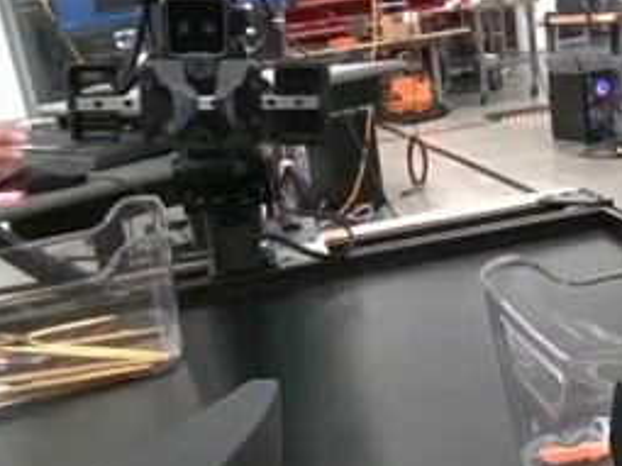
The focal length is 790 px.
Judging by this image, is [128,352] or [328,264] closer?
[128,352]

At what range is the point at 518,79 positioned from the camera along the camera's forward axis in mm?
5302

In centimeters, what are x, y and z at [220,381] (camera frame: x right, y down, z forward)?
(-6.5, 11.0, 58.8)

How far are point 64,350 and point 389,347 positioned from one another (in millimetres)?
263

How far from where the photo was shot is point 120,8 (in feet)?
4.95

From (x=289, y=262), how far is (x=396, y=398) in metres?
0.29

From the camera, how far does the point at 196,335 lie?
689mm

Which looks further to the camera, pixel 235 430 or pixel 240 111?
pixel 240 111

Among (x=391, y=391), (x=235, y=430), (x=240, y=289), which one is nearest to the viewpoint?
(x=235, y=430)

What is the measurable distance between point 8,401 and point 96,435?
0.372 ft

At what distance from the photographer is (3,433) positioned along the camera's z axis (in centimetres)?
56.0

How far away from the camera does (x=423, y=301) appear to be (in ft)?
2.24

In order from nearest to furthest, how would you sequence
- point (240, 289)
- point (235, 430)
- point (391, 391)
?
point (235, 430) < point (391, 391) < point (240, 289)

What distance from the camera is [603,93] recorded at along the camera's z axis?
4513 millimetres

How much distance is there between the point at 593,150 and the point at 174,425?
447.6cm

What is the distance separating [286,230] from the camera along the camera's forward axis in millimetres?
844

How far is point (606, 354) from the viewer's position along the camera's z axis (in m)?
0.53

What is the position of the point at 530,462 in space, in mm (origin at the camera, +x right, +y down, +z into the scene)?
(119, 124, 416)

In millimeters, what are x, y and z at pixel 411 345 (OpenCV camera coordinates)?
(77, 86, 597)

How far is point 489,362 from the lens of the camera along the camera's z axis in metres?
0.54

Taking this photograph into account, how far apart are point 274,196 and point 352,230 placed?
125 millimetres

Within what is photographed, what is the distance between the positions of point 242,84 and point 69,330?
0.26m

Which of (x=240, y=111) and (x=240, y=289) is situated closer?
(x=240, y=111)
